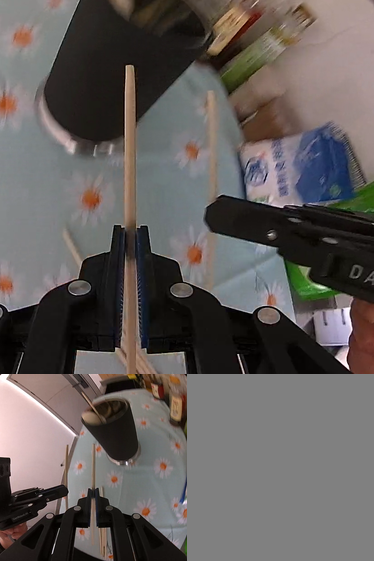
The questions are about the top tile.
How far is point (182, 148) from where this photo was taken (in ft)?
1.184

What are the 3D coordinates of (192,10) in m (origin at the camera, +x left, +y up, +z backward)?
(-0.011, 0.153, -0.211)

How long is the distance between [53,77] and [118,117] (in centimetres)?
7.2

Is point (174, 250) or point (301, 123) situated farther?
point (301, 123)

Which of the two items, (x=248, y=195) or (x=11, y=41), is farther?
(x=248, y=195)

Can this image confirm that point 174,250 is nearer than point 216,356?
No

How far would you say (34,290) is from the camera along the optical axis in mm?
204

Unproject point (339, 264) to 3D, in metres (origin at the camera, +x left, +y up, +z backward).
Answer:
(-0.061, -0.030, -0.096)

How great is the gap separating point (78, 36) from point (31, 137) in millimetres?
122

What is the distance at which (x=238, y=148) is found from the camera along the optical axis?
42.9 cm

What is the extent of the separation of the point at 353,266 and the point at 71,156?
258 mm

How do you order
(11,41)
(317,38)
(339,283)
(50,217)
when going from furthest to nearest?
(317,38)
(11,41)
(50,217)
(339,283)

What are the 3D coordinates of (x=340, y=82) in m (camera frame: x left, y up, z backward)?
(-0.246, 0.151, -0.367)

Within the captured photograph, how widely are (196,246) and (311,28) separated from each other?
0.381 m

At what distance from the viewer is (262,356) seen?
0.062m

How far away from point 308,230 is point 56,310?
0.350ft

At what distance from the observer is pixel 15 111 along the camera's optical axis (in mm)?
240

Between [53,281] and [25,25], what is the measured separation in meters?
0.315

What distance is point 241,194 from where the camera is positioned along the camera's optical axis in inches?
15.75

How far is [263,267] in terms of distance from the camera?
38.4 centimetres

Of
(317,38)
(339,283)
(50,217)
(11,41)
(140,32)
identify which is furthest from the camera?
(317,38)

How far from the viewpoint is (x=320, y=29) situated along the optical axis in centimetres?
36.5

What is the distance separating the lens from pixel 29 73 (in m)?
0.262
